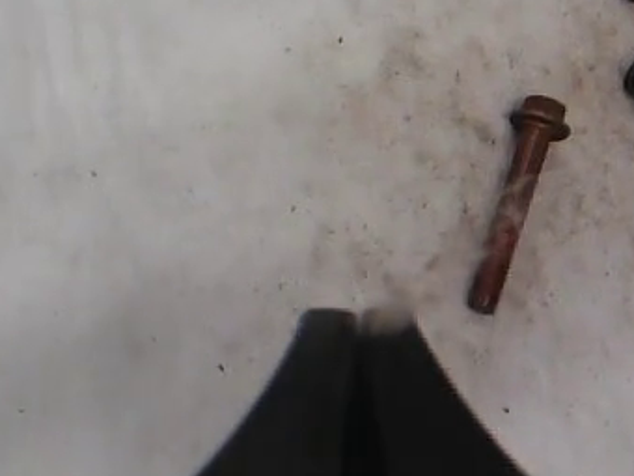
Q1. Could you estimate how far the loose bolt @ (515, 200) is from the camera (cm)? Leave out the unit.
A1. 29.8

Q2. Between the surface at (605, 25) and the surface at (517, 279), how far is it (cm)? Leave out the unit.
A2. 10.4

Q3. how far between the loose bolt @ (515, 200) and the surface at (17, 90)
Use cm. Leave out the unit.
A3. 15.6

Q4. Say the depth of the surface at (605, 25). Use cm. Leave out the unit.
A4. 33.1

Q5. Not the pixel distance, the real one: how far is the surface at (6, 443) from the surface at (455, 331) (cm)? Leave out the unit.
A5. 13.2

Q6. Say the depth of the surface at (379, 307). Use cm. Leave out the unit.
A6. 28.2

